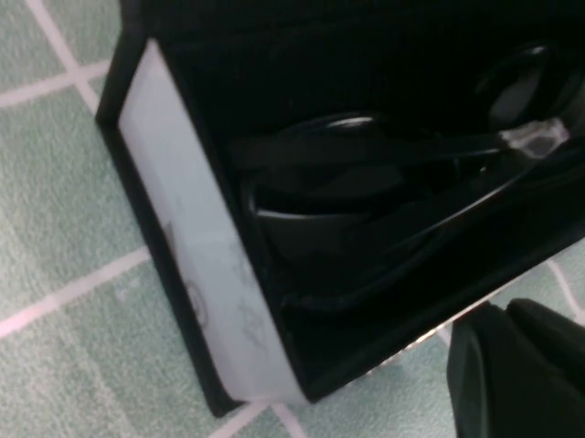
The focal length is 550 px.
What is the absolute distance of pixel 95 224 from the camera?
12.0cm

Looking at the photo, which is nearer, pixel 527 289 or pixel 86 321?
pixel 86 321

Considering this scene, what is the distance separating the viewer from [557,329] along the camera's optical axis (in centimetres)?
9.6

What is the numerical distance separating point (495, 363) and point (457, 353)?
0.082ft

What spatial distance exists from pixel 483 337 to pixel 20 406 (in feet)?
0.282

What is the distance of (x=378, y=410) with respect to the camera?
0.137 meters

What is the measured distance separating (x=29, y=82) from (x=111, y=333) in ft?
0.190

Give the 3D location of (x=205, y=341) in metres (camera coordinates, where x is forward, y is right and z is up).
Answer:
(0.120, -0.018, -0.025)

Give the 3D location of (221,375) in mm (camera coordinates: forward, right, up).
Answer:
(119, -15, -32)

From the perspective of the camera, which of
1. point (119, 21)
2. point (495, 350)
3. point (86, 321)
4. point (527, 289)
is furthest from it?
point (527, 289)

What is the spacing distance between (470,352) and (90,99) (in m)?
0.097

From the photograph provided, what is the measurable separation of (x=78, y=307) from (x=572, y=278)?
149 mm

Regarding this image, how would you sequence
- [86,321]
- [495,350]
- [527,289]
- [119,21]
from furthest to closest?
[527,289], [119,21], [86,321], [495,350]

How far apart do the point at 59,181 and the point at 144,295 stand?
0.100 feet

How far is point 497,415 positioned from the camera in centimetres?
7.2

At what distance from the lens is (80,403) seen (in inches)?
4.31

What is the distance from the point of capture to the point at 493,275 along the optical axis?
11.2cm

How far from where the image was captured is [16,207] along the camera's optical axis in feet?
0.375

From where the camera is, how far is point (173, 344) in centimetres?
12.0

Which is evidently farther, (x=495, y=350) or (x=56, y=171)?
(x=56, y=171)

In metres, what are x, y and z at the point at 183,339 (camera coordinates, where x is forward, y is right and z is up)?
(0.121, -0.023, -0.025)

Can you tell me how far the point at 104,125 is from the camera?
0.121m

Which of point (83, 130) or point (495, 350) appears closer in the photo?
point (495, 350)
